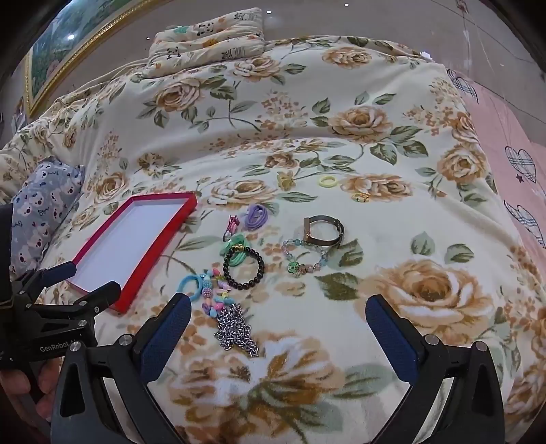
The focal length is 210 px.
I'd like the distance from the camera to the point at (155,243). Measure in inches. Somewhere near 12.0 inches.
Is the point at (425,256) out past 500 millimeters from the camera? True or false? False.
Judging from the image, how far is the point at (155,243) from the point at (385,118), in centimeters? Estimated: 65.0 centimeters.
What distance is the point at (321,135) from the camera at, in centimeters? I'd estimate 55.4 centimeters.
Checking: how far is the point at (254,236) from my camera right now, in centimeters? Approximately 31.8 centimeters.
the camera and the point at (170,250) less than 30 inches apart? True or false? True.
